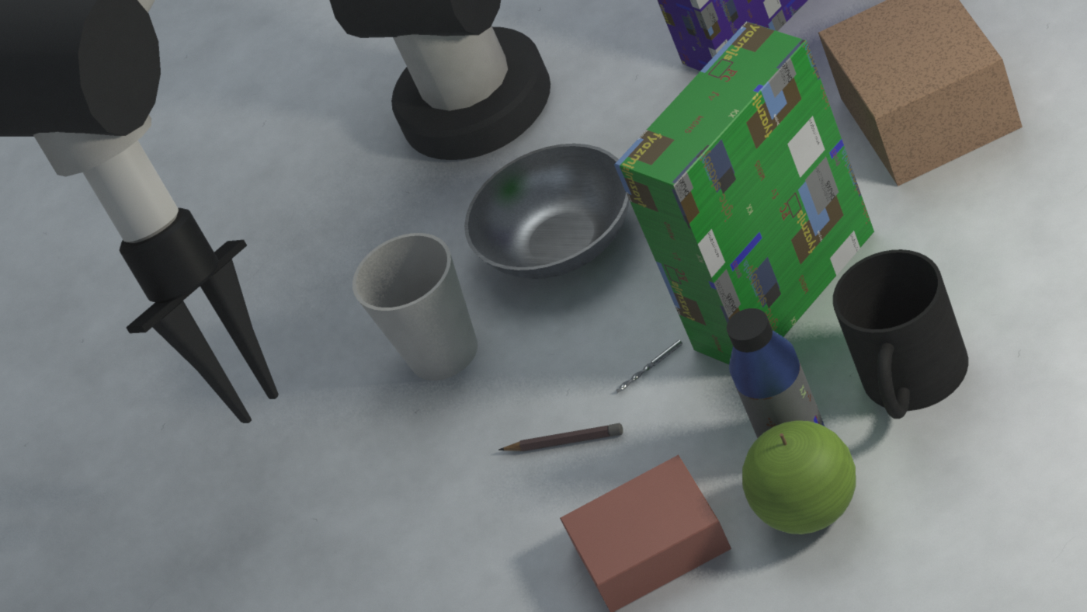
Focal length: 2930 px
Give the 3D distance separating the cup near column 418, row 304 and the box near column 645, row 533.

Around 0.28 meters.

Give the 3D distance separating the surface at column 332, row 316 and the surface at column 503, row 122.

Around 0.22 meters.

Give the 3D distance separating the surface at column 456, row 558 and the surface at column 936, row 78.

Around 0.52 meters.

Give the 3D distance separating the surface at column 975, row 309 and the surface at column 442, row 4.

Around 0.51 meters.

